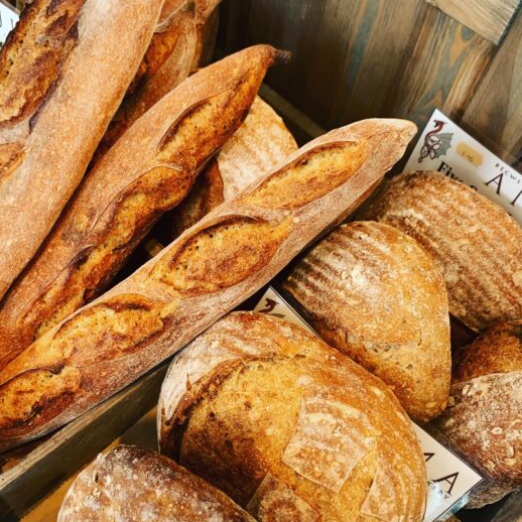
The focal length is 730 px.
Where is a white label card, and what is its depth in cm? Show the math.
Location: (435, 454)
Edges: (266, 291), (466, 501)
Apparent size = √((466 - 266)² + (501 - 291)²) = 290 px
True size ≈ 21.6 cm
Depth = focal length × true size / apparent size = 730 × 21.6 / 290 = 54.4 cm
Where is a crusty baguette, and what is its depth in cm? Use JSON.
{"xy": [182, 288], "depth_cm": 52.1}
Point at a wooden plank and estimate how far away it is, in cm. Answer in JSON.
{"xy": [69, 448], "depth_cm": 57.8}
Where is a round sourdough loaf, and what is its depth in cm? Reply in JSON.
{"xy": [297, 445], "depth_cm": 48.8}
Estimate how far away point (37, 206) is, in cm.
55.6
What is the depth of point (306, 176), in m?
0.528
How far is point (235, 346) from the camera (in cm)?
52.8
